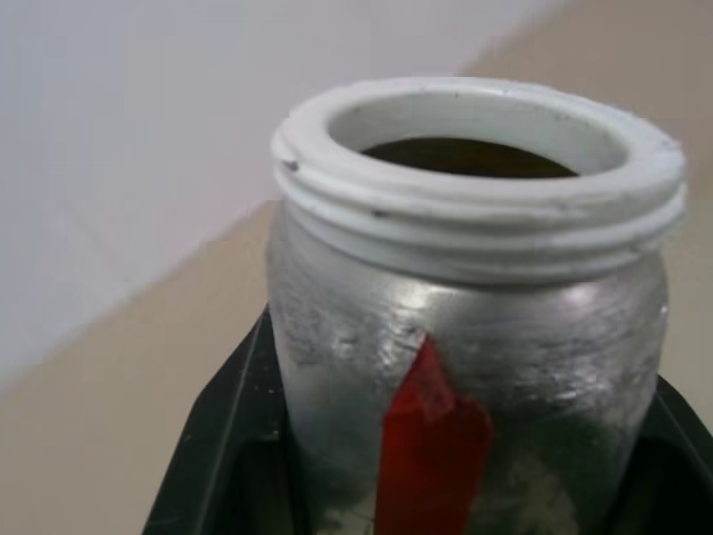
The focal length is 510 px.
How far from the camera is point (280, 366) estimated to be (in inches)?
2.50

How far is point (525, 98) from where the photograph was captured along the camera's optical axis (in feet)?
0.209

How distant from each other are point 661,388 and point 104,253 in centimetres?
47.1

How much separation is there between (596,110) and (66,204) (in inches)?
17.99

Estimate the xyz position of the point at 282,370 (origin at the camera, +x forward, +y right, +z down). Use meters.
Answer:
(0.064, -0.009, 0.013)

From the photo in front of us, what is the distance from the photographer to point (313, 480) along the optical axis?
63 mm

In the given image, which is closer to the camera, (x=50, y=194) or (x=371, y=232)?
(x=371, y=232)

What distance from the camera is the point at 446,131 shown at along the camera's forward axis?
6.8 centimetres

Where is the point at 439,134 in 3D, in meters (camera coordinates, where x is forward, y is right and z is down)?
(0.069, 0.011, -0.018)

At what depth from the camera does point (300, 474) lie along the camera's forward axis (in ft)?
0.211

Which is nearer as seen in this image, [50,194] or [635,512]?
[635,512]

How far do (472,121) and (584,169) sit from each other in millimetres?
16

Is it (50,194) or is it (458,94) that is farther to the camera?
(50,194)

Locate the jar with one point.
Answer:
[467, 325]

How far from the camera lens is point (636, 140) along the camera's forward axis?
0.058 metres

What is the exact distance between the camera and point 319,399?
59mm

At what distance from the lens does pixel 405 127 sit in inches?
2.68
